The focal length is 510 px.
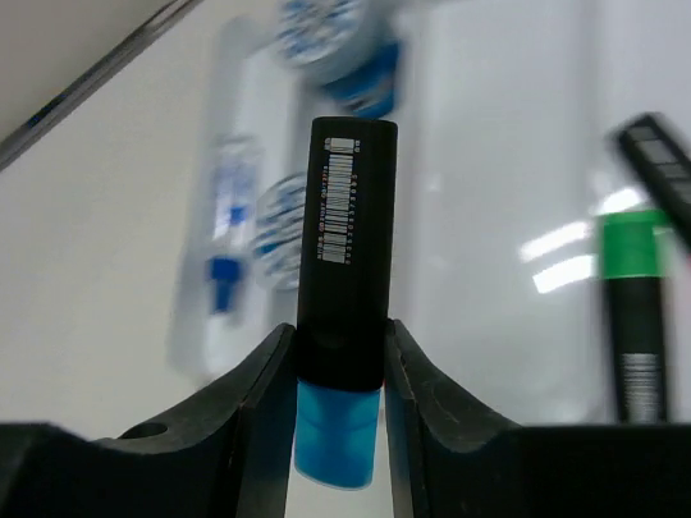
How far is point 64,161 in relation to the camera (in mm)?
520

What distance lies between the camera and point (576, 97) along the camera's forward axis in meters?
0.268

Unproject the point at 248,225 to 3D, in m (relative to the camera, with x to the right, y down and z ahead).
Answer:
(-0.067, -0.023, 0.354)

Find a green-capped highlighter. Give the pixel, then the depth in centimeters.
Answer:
[637, 315], 22.0 centimeters

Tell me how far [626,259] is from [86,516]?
24.1cm

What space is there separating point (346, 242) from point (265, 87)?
0.983 feet

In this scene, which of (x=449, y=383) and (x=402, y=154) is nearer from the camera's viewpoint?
(x=449, y=383)

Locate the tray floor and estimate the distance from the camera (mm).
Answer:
(499, 187), 279 mm

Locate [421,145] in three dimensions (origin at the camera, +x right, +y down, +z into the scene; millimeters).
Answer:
(47, -70, 311)

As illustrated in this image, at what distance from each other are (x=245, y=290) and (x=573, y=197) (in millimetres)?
220

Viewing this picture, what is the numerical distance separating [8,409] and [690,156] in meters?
0.566

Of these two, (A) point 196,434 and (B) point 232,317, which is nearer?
(A) point 196,434

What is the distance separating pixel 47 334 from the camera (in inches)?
18.47

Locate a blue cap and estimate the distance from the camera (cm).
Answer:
(335, 438), 13.1 cm

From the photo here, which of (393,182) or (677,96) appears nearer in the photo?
(393,182)

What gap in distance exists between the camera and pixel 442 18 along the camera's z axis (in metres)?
0.322

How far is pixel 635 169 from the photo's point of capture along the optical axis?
0.236m

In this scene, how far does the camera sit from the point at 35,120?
0.578 metres

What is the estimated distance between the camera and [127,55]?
0.508 metres

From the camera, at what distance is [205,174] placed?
36.4 cm
